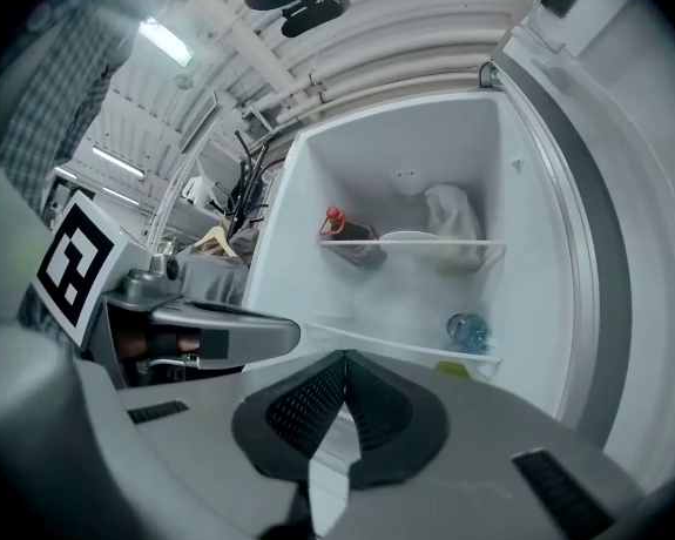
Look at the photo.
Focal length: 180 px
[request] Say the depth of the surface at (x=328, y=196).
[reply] approx. 48.1 centimeters
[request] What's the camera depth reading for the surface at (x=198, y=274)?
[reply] approx. 56.2 centimeters
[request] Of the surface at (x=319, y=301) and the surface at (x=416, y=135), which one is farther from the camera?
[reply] the surface at (x=319, y=301)
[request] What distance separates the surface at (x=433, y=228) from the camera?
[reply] approx. 44.7 centimeters
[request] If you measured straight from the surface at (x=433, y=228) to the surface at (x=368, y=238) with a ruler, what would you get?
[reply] approx. 19.2 centimeters
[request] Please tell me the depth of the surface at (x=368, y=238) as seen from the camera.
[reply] approx. 44.5 centimeters
